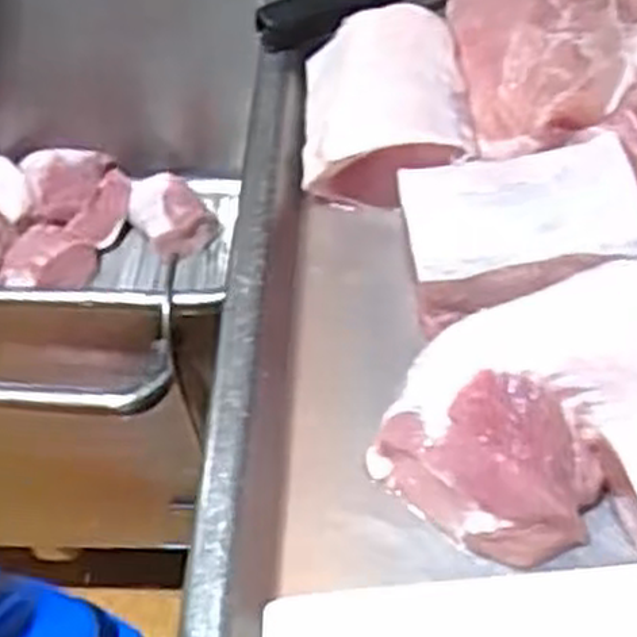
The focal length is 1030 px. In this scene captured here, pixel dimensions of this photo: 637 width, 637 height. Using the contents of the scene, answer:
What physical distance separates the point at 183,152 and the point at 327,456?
3.367ft

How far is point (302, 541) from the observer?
59.2 cm

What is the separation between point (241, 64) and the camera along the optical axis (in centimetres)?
143.2

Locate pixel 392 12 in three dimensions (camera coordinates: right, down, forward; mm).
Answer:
(54, -222, 732)

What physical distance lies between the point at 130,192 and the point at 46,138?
7.25 inches

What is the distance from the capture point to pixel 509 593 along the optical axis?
1.782 feet

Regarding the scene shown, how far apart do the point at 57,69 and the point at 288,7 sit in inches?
32.12

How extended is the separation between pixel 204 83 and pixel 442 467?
1021mm

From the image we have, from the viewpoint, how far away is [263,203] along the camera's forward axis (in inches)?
27.35

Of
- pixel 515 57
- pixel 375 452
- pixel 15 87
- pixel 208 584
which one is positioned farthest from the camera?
pixel 15 87

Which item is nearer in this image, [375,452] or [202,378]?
[375,452]

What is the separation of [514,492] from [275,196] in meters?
0.269

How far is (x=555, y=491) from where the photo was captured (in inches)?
21.68

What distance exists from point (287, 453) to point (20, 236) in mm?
978

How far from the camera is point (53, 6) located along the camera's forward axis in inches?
55.56

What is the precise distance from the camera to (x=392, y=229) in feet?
2.324

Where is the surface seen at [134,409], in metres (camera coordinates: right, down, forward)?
(-0.151, 0.074, 0.858)

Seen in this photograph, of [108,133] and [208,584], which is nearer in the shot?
[208,584]

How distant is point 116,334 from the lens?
0.887 meters

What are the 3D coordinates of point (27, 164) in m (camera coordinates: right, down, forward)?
(-0.434, -0.231, 1.541)

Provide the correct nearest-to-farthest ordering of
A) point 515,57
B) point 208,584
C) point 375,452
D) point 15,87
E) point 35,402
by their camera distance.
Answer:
point 208,584
point 375,452
point 515,57
point 35,402
point 15,87

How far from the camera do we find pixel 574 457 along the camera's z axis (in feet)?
1.831

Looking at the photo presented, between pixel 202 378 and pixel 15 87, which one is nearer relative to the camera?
pixel 202 378
